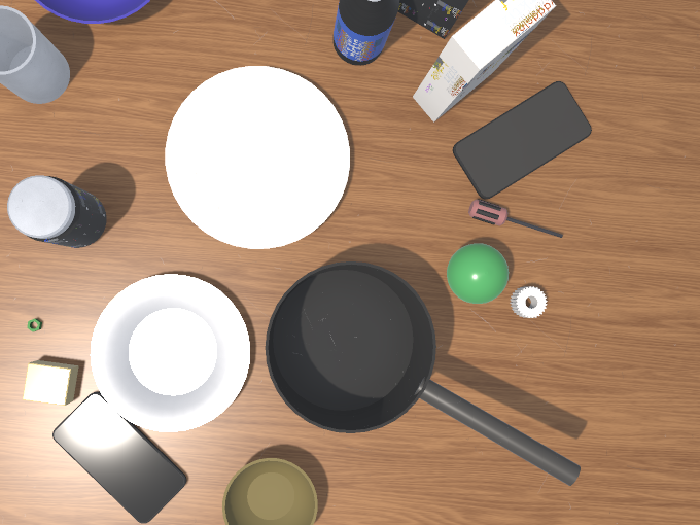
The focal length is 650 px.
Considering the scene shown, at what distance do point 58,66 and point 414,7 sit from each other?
39.0 cm

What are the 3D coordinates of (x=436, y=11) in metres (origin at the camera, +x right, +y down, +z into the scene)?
(0.094, -0.271, 0.716)

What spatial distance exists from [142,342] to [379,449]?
11.46 inches

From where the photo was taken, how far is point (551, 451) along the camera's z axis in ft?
2.102

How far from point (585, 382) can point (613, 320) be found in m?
0.079

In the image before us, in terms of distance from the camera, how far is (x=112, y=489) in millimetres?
702

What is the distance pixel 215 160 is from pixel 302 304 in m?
0.188

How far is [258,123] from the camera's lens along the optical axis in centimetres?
73.7

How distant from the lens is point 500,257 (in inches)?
27.75

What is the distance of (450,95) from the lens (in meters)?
0.669

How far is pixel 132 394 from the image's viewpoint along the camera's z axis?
0.705 m

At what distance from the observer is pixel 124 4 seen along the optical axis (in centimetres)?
72.1

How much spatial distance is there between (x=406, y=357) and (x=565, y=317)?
0.193 metres

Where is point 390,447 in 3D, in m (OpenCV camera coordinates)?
(0.046, 0.210, 0.741)

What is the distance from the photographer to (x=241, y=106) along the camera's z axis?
0.734 m

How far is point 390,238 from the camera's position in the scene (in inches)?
29.54

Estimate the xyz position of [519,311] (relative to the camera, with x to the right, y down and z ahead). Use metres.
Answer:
(0.191, 0.055, 0.744)
